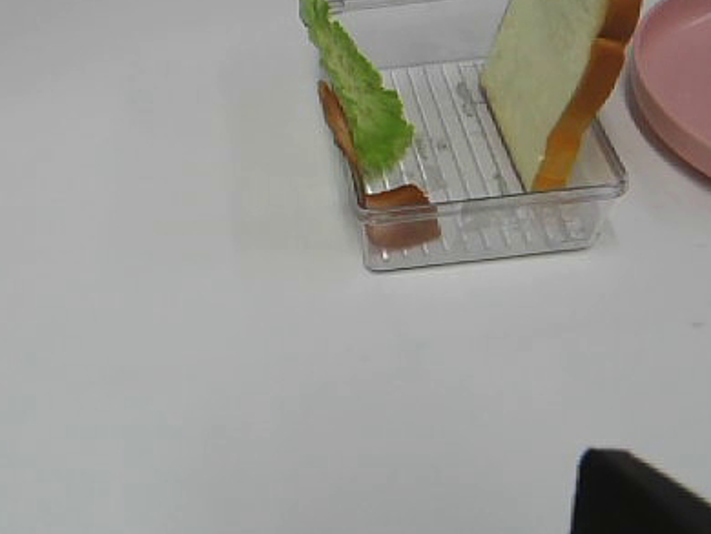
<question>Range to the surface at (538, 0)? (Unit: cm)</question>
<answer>Roughly 49.7cm from the viewpoint.</answer>
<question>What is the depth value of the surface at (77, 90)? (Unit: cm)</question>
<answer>57.6cm from the camera.</answer>
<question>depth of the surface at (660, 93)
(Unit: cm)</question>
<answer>The surface at (660, 93) sits about 56.0cm away.</answer>
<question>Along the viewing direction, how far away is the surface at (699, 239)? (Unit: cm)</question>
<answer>I'd estimate 49.7cm.</answer>
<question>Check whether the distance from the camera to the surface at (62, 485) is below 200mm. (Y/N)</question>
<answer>N</answer>
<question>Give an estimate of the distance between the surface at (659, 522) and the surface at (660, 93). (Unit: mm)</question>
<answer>Close to 500mm.</answer>
